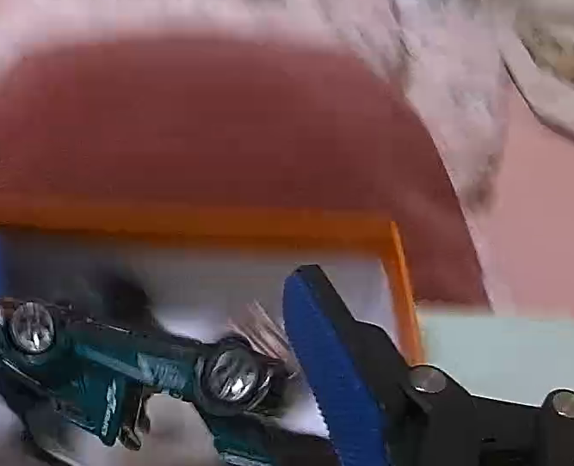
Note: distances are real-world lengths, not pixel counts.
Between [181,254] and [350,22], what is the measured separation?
52.1 cm

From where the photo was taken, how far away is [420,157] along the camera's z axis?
307 millimetres

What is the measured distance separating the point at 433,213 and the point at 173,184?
0.148 metres

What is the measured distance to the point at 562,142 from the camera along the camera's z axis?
607mm

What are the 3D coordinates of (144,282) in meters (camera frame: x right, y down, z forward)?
(-0.060, 0.022, 0.219)

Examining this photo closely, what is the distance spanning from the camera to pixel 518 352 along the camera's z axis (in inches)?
9.96

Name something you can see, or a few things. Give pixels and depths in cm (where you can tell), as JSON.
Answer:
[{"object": "pale tabletop", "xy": [544, 352], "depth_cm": 25.2}, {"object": "orange-rimmed tray", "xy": [396, 273]}]

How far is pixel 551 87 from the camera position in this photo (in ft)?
2.095

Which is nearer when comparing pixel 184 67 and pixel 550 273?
pixel 184 67

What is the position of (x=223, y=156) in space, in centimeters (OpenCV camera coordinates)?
(-3.3, -4.0, 26.9)

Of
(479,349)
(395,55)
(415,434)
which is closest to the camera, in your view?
(415,434)

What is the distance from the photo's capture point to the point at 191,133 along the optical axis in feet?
0.890

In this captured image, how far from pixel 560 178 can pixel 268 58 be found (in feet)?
1.376

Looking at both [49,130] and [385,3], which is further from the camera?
[385,3]

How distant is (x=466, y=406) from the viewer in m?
0.084

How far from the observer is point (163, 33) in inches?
13.13

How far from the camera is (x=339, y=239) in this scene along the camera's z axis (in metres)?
0.230

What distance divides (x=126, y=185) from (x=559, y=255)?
1.403ft
